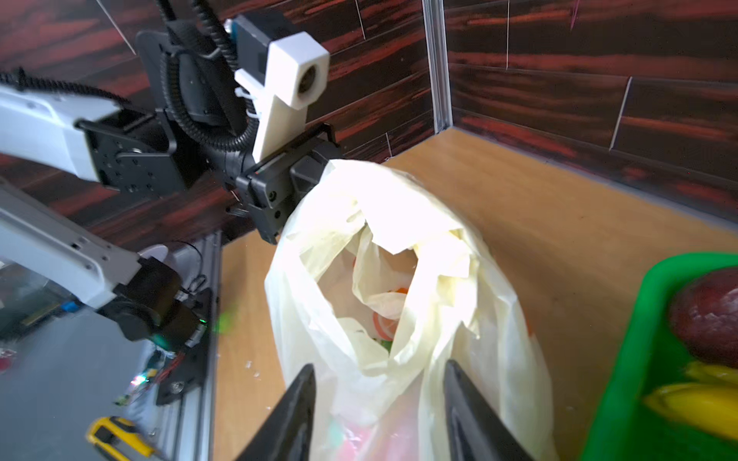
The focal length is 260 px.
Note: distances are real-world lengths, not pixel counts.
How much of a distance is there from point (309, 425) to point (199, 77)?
220 mm

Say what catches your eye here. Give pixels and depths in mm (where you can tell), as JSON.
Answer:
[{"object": "yellow utility knife", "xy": [115, 435], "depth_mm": 344}, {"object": "pink fruit", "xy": [359, 435]}]

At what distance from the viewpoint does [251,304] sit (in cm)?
48.2

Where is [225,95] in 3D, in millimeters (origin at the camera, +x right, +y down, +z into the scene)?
(-113, -92, 192)

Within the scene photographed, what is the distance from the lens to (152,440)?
1.136 ft

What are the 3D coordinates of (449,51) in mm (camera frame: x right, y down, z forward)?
(194, -444, 694)

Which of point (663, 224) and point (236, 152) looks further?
point (663, 224)

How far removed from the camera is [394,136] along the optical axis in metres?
0.800

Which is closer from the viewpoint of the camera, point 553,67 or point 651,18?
point 651,18

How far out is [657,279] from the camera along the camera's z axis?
0.227 metres

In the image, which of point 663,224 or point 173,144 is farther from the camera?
point 663,224

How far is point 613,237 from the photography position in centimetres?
37.6

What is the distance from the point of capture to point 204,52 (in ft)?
0.565

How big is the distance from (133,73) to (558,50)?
30.86 inches

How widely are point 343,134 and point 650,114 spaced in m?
0.612

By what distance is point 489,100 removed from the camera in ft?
2.109

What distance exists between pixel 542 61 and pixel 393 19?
370mm

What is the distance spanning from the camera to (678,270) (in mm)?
230
